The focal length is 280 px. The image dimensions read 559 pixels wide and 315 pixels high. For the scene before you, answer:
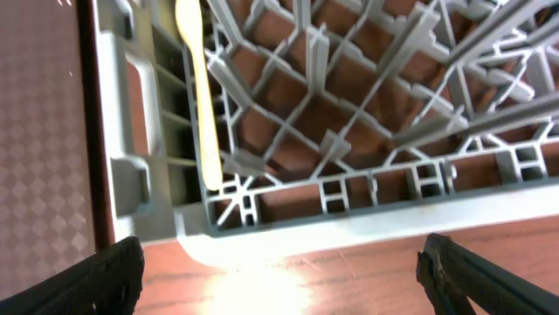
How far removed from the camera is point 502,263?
0.676 feet

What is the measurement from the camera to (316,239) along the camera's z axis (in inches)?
7.59

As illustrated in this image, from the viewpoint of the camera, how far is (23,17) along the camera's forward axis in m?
0.27

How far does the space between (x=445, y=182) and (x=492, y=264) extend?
0.491ft

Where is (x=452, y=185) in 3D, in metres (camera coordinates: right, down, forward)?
(0.124, 0.021, 0.199)

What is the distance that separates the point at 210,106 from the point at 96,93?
0.403 feet

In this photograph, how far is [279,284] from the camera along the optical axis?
0.724 ft

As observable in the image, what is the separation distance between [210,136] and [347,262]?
0.461 feet

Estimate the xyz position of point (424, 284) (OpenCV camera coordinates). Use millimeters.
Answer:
(49, 43, 94)

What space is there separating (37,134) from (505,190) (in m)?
0.38

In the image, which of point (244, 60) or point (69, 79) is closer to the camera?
point (244, 60)

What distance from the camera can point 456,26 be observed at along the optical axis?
214 mm

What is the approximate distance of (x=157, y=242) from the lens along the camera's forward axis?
0.15 meters

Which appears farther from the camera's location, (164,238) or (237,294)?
(237,294)

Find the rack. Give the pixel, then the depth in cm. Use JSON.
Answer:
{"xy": [349, 187], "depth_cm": 21.6}

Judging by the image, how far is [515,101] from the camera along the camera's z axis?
206 mm

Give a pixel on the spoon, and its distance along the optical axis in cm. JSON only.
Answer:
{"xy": [199, 87], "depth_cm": 21.0}

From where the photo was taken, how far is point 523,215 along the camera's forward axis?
0.18 metres
